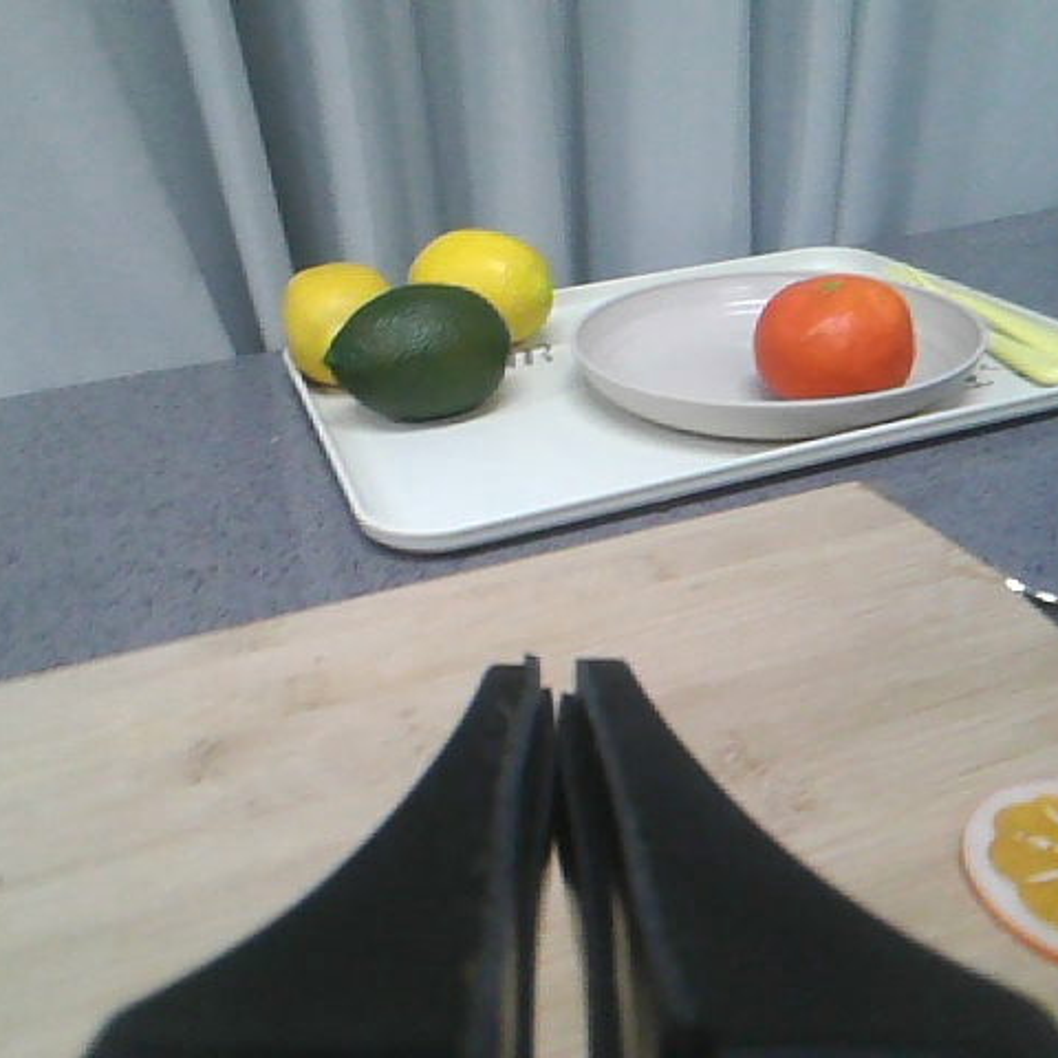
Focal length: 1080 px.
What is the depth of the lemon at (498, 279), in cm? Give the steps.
Actual size ≈ 7.3 cm
Edges: (433, 241), (549, 309)
Apparent size = sqrt((549 - 433)^2 + (309 - 241)^2) = 134 px
Distance = focal length * actual size / apparent size = 1080 * 7.3 / 134 = 58.8 cm
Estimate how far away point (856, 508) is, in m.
0.40
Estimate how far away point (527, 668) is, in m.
0.12
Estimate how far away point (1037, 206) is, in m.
0.85
